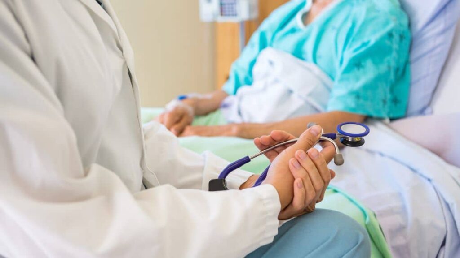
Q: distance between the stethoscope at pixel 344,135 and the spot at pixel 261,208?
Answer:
0.185 m.
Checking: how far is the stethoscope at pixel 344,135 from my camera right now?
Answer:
0.934 m.
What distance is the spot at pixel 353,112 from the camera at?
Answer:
1.247 m.
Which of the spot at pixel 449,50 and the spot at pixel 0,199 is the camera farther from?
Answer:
The spot at pixel 449,50.
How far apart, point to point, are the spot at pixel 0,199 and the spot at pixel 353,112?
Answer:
0.718 m.
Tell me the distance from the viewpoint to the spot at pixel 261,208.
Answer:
0.831 m.
